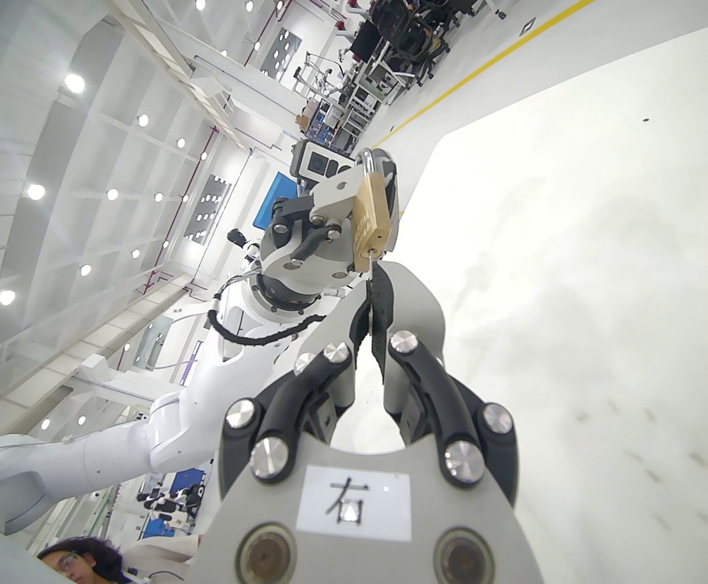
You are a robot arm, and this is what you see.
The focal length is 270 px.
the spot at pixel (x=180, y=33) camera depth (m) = 4.39
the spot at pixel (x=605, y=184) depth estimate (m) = 0.25
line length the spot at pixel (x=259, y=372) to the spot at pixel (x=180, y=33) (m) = 6.99
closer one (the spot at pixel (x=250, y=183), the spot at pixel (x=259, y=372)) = spot at pixel (x=259, y=372)
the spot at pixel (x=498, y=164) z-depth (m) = 0.40
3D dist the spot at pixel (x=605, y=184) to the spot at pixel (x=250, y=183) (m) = 7.29
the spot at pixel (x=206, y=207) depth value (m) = 6.34
